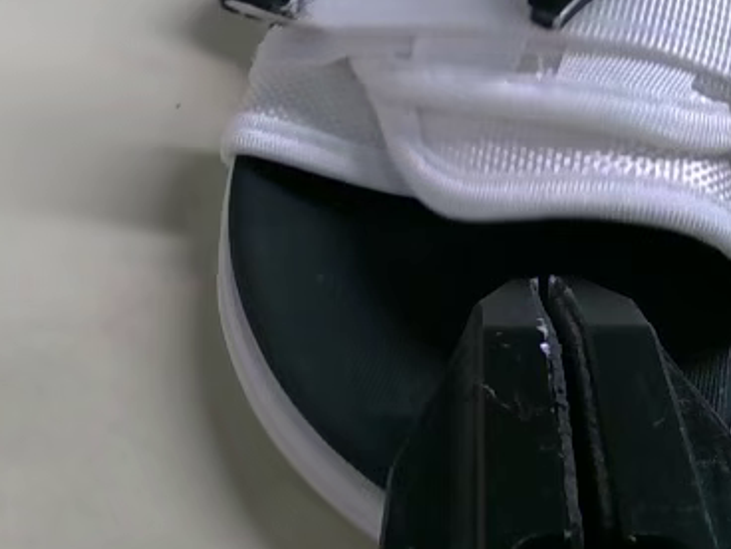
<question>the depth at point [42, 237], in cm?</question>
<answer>It's 15.9 cm away.</answer>
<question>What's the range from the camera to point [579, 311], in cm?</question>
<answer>I'd say 7.8 cm.</answer>
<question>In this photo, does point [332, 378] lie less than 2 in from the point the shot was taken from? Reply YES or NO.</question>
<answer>NO.</answer>
